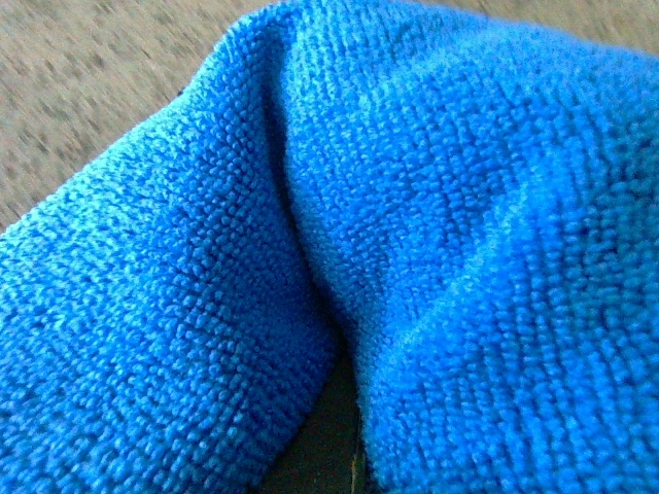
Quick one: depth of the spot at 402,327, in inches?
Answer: About 2.5 in from the camera.
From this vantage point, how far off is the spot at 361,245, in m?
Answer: Around 0.065 m.
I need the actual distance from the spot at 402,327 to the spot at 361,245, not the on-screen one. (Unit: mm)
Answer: Around 14 mm, point to point.
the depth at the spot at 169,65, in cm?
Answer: 12.5 cm or so.
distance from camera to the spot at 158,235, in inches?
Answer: 2.4 in, roughly.
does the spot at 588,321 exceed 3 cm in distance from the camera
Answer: yes
